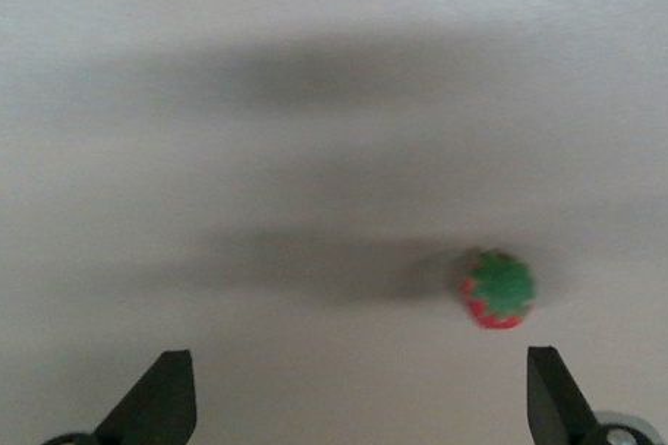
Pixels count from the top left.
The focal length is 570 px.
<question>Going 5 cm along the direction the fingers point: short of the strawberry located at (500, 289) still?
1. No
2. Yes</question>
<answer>2.</answer>
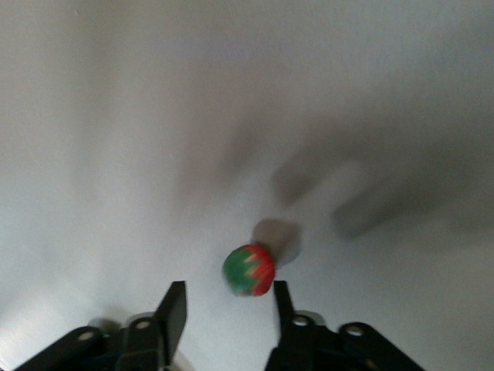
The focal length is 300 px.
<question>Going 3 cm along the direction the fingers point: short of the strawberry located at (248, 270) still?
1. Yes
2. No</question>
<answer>2.</answer>
